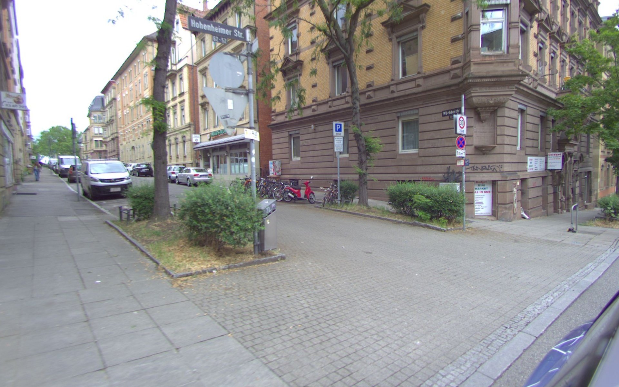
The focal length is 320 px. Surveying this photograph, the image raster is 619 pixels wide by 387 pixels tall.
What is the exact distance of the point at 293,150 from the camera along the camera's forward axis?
22843mm

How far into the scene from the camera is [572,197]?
66.7 ft

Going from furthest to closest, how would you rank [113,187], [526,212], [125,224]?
[113,187] > [526,212] > [125,224]

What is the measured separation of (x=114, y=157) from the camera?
1951 centimetres

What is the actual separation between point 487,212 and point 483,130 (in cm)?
338

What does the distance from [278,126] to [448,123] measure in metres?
12.2

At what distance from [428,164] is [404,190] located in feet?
13.0

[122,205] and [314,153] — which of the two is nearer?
[122,205]

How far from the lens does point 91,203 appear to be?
1399cm

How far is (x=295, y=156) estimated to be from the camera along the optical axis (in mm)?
22669

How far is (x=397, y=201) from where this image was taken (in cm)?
1187

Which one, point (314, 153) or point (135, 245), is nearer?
point (135, 245)

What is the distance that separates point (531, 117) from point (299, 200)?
38.4 ft

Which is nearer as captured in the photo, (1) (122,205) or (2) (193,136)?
(1) (122,205)

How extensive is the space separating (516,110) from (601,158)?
2240 centimetres

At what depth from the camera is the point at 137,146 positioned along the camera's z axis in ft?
185

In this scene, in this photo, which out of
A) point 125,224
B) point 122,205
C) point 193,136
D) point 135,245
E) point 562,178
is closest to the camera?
point 135,245

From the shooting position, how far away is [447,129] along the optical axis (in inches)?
550

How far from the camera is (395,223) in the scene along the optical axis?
10.7 metres

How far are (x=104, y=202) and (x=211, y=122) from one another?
18.8 m

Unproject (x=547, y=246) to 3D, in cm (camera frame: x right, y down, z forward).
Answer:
(620, 139, 820)

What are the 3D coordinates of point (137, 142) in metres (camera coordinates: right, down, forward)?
(-29.54, -8.07, 56.29)

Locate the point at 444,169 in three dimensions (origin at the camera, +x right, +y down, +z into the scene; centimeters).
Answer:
(617, -87, 1420)
